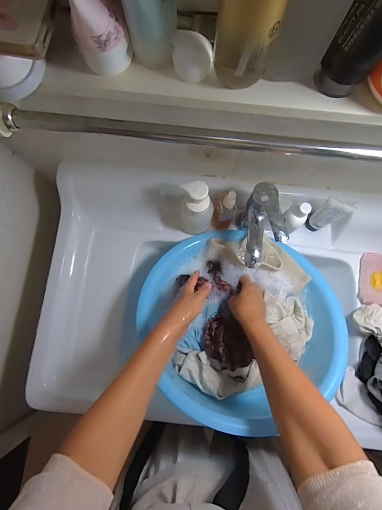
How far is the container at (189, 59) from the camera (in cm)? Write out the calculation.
Edge pixels: (192, 30), (192, 83)
Actual span ≈ 4.2 cm
Span in pixels = 83 − 30 = 53 px
Focal length ≈ 270 px
Depth = focal length × actual span / span in pixels = 270 × 4.2 / 53 = 21.4 cm
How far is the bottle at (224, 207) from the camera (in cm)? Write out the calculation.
Edge pixels: (225, 193), (225, 228)
Actual span ≈ 7.1 cm
Span in pixels = 228 − 193 = 35 px
Depth = focal length × actual span / span in pixels = 270 × 7.1 / 35 = 54.8 cm
